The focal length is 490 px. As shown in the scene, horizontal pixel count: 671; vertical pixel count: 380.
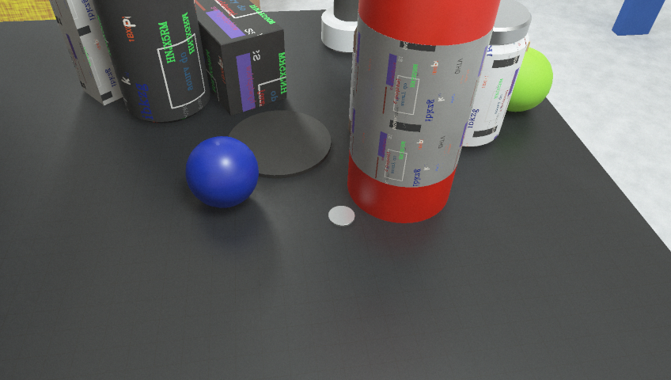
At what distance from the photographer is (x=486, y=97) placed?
1.392 feet

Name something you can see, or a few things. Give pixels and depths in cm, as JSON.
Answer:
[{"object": "coaster", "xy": [284, 142], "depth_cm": 46.0}, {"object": "ball", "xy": [221, 172], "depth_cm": 36.5}, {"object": "box", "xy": [241, 54], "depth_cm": 45.8}, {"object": "coin", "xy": [341, 216], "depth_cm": 39.8}]

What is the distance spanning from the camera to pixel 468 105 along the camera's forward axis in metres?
0.337

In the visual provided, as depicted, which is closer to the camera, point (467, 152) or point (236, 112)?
point (467, 152)

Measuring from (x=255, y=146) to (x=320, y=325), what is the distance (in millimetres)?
192

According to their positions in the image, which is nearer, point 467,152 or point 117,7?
point 117,7

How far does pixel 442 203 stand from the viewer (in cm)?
40.3

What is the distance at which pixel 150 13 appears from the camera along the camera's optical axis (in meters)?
0.403

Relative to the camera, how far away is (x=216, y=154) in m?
0.367

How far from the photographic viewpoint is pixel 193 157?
14.68 inches

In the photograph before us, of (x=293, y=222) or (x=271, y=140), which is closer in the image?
(x=293, y=222)

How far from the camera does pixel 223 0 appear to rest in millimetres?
507

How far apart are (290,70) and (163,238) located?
0.870ft

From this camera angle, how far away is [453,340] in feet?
1.063

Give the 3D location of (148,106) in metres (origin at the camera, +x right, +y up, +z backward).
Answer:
(-0.176, 0.078, -0.463)

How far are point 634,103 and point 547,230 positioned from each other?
6.001 ft

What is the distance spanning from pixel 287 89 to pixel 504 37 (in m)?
0.235

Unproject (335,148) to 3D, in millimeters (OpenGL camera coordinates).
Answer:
(0, 39, -463)
